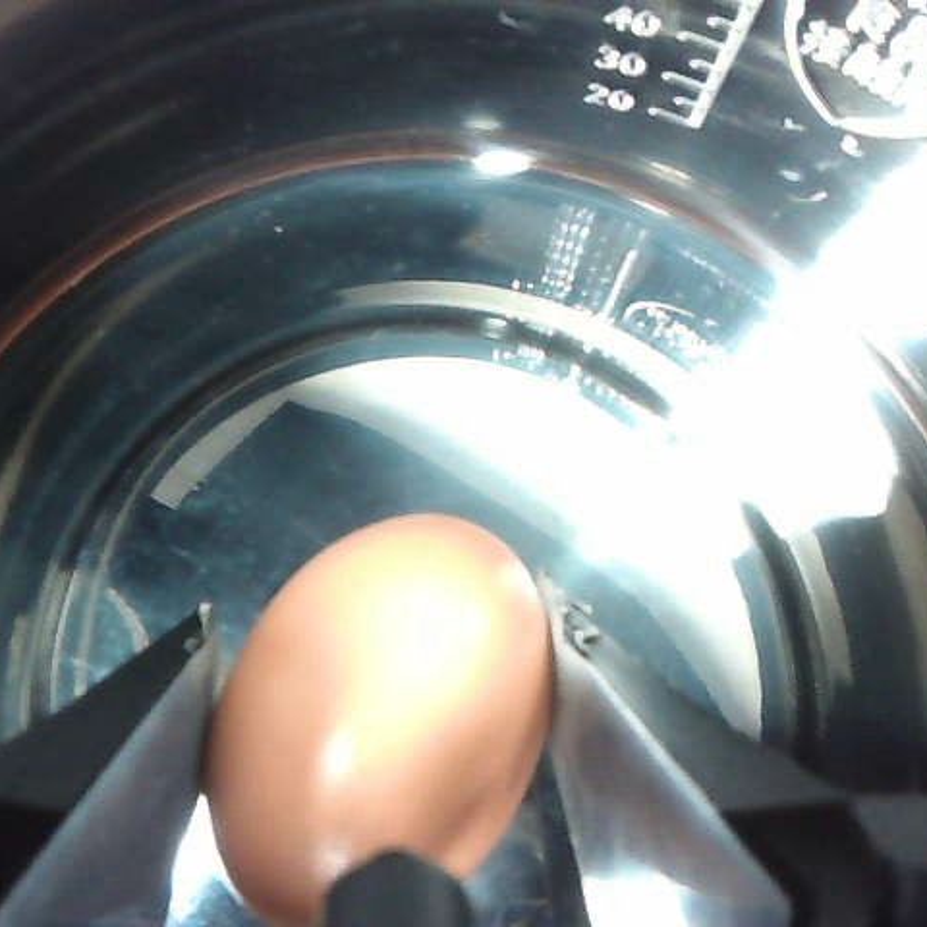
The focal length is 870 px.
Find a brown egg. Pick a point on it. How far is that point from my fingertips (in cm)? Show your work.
Where the fingertips would meet: pixel (381, 628), depth ≈ 13.4 cm
Brown egg: pixel (383, 715), depth ≈ 10.2 cm
Ahead = object depth - fingertip depth = 10.2 - 13.4 = -3.2 cm
Right of the fingertips ≈ 0.0 cm
Down from the fingertips ≈ 0.4 cm
Distance = sqrt(ahead^2 + right^2 + down^2) = sqrt((-3.2)^2 + 0.0^2 + 0.4^2) = 3.2 cm
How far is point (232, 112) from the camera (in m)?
0.13
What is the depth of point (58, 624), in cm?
16.1
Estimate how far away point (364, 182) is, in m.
0.15
